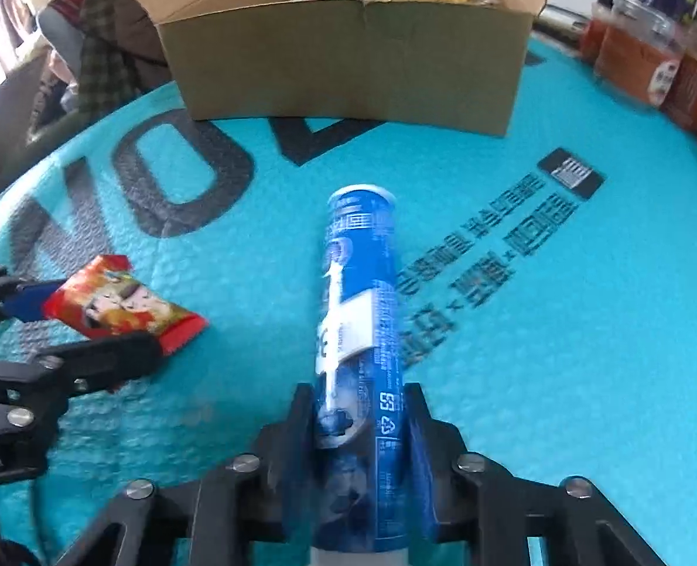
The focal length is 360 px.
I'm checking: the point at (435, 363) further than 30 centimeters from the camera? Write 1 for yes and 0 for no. 0
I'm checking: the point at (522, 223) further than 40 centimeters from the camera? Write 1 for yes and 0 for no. 0
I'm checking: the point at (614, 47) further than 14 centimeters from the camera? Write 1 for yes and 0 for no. 1
